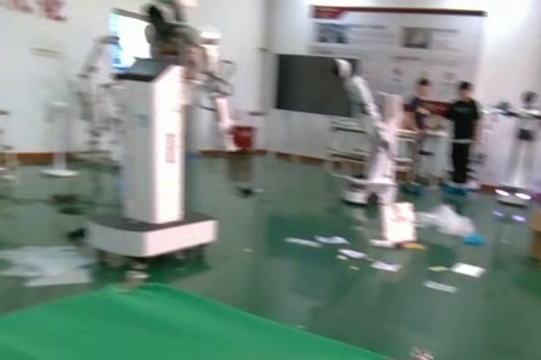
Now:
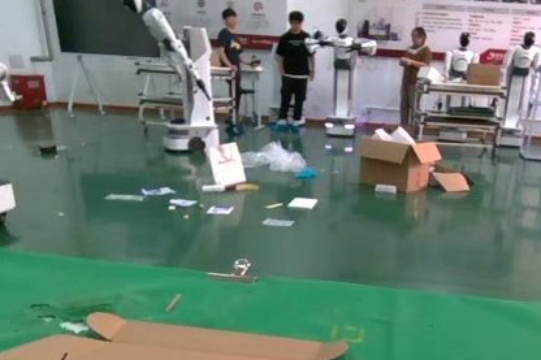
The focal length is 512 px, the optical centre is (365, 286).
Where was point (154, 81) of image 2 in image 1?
[344, 138]
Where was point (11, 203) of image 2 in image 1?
[211, 237]
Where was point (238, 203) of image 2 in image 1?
[403, 261]
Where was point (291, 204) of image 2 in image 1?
[455, 269]
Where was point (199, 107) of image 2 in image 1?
[380, 165]
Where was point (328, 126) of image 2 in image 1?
[501, 194]
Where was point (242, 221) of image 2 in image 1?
[404, 279]
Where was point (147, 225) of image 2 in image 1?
[317, 271]
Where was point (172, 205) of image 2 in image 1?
[341, 255]
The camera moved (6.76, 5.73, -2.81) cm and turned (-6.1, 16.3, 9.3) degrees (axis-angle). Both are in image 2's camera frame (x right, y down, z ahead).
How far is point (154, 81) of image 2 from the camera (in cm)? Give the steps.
Match in image 1: (344, 138)
Lens distortion: small
With the camera's turn undone = (344, 138) rotated by (6.1, -16.3, -9.3) degrees = (157, 84)
Shift in x = 157 - 154 = 3 px, too small to triangulate
Estimated depth ≈ 556.0 cm
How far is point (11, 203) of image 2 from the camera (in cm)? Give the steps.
Match in image 1: (211, 237)
Lens distortion: too large to triangulate
Estimated depth ≈ 273.4 cm
